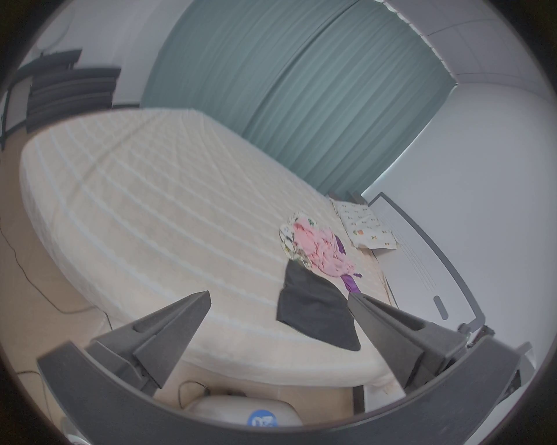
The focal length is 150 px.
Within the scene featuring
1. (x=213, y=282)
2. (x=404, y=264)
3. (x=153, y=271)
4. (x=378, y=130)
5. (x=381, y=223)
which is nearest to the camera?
(x=153, y=271)

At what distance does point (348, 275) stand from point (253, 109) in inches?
68.45

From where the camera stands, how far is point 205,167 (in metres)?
0.587

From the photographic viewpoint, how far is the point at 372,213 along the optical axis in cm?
132.0

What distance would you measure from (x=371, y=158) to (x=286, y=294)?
1857 millimetres

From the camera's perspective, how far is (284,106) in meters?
1.342

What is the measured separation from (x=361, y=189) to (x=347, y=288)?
1.594 m

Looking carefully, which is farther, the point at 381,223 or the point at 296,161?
the point at 296,161

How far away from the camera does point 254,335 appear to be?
274mm

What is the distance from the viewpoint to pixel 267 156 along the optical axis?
4.240 feet

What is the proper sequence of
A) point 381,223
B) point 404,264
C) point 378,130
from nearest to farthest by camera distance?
point 404,264, point 381,223, point 378,130

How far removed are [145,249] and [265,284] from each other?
30.1 cm

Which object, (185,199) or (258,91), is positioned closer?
(185,199)

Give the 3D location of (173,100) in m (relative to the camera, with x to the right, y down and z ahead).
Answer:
(-1.289, -1.516, 1.299)

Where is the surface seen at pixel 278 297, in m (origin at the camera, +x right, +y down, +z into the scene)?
(0.001, 0.202, 0.383)

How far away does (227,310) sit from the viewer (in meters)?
0.282

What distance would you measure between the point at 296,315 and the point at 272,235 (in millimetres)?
286

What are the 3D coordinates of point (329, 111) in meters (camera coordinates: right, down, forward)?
(0.541, -1.171, 1.321)

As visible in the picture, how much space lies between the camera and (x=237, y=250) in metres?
0.412

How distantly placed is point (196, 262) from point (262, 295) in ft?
0.586

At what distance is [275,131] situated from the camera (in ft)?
4.918

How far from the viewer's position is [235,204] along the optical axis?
0.546 meters
